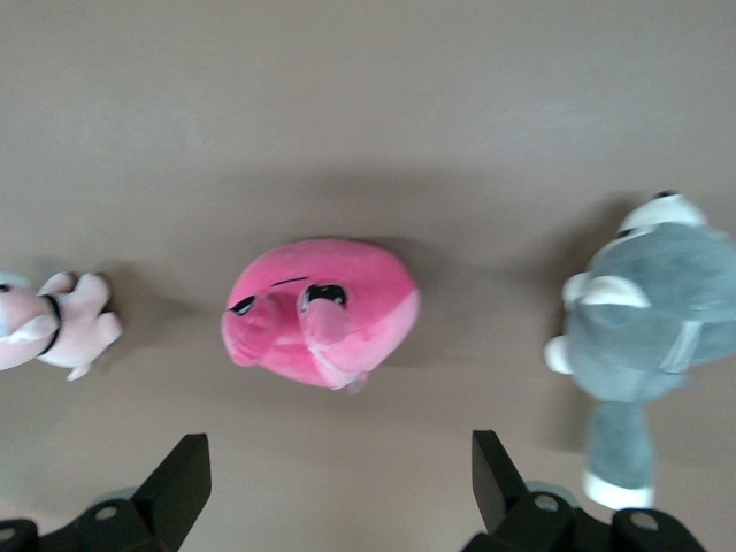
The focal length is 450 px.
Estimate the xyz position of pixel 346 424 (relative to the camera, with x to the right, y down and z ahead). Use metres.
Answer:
(-0.031, 0.187, 0.565)

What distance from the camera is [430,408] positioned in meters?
0.533

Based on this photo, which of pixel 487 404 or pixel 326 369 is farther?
pixel 487 404

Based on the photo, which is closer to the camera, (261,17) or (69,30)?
(261,17)

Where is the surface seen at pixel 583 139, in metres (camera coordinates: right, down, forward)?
(0.202, -0.131, 0.420)

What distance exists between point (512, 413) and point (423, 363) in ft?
0.381

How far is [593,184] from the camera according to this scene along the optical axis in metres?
0.429

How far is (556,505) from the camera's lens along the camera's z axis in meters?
0.102

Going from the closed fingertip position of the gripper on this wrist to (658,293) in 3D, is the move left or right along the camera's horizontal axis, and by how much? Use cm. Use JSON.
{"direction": "right", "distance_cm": 21.0}

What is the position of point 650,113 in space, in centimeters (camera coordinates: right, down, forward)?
(25.5, -15.1, 40.3)

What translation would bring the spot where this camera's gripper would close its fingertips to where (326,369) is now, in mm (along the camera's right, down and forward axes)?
(-29, 21, 229)

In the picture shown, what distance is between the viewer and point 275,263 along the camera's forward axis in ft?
1.325

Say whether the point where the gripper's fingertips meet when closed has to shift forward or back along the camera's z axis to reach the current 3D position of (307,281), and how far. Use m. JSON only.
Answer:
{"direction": "forward", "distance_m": 0.207}

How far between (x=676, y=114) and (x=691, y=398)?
289 mm

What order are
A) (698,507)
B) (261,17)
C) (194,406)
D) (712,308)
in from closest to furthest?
(712,308) < (261,17) < (698,507) < (194,406)

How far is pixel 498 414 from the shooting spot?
516mm

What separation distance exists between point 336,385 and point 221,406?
0.256m

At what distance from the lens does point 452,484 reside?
555 mm

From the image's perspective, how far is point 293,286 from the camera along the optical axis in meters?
0.372

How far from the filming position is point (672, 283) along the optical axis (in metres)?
0.303

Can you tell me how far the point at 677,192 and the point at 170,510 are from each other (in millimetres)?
475

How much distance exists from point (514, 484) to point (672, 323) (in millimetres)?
258

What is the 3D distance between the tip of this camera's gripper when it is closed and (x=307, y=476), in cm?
49.1

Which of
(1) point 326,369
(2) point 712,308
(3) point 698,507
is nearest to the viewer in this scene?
(2) point 712,308

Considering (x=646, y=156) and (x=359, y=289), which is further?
(x=646, y=156)

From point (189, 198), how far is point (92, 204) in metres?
0.140

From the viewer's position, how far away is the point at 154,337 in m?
0.593
